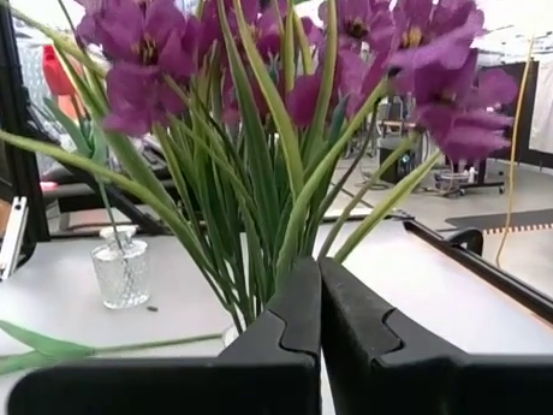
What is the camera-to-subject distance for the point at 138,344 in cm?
43.1

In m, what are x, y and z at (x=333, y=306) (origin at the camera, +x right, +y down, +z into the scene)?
(0.012, 0.021, 0.081)

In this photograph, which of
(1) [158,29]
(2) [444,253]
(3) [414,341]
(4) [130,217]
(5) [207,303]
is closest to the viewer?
(3) [414,341]

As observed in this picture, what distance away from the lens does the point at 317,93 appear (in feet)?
0.49

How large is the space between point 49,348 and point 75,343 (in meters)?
0.03

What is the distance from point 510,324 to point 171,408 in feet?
1.72

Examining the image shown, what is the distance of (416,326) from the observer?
0.219 feet

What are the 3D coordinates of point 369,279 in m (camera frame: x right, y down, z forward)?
(0.140, 0.109, 0.583)

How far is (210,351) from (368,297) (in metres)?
0.38

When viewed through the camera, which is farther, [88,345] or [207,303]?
[207,303]

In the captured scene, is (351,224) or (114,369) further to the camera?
(351,224)

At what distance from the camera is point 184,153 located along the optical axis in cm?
16.7

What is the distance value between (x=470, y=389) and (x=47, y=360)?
0.47m

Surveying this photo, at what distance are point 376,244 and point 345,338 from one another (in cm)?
67.3

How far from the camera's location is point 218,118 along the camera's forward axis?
164 millimetres

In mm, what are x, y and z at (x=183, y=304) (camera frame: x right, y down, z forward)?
(-125, 131, 521)

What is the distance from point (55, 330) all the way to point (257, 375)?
0.53 m

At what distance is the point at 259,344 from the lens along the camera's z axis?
0.06 metres

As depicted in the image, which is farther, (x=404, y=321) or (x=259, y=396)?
(x=404, y=321)

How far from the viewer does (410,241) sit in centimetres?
73.9

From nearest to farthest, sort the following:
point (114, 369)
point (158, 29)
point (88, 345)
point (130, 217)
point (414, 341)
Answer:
point (114, 369) → point (414, 341) → point (158, 29) → point (88, 345) → point (130, 217)

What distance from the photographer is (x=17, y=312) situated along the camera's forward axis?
1.678ft

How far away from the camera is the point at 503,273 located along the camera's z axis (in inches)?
22.30
